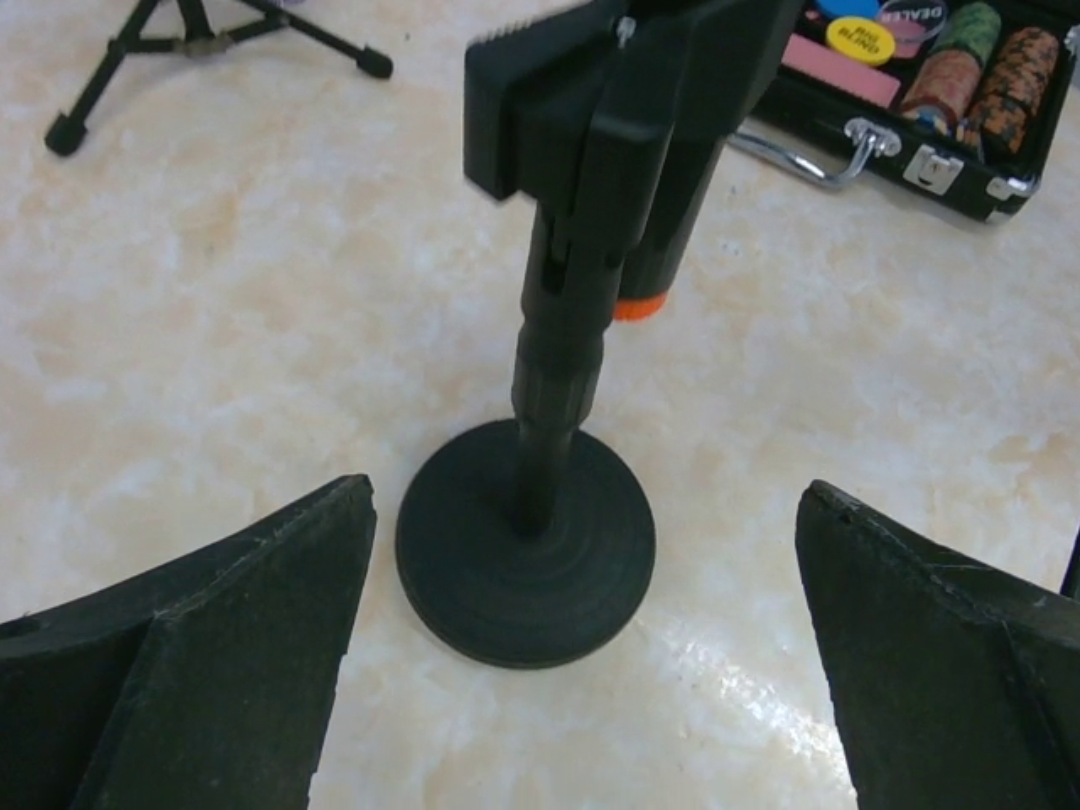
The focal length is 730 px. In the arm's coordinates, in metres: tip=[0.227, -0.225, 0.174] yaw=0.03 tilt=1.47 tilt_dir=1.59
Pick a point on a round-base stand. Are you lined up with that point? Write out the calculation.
Round-base stand: pixel (522, 599)
Where the gripper would land if lowered straight down: (532, 693)
Gap right in the picture ~ -0.007 m
Gap up in the picture ~ 0.032 m
Picture right, in the arm's axes = (cos(yaw), sin(yaw)) = (cos(0.03), sin(0.03)) = (1.000, 0.030)
Picture up, in the arm's axes = (-sin(yaw), cos(yaw)) = (-0.030, 1.000)
Move = gap right * picture right + gap up * picture up = -0.007 * (1.000, 0.030) + 0.032 * (-0.030, 1.000) = (-0.008, 0.032) m
New position = tip + move = (0.227, -0.225) + (-0.008, 0.032) = (0.219, -0.193) m
Length of the move = sqrt((-0.008)**2 + 0.032**2) = 0.033 m
Lined up (within 0.02 m)? 0.033 >= 0.02, so no
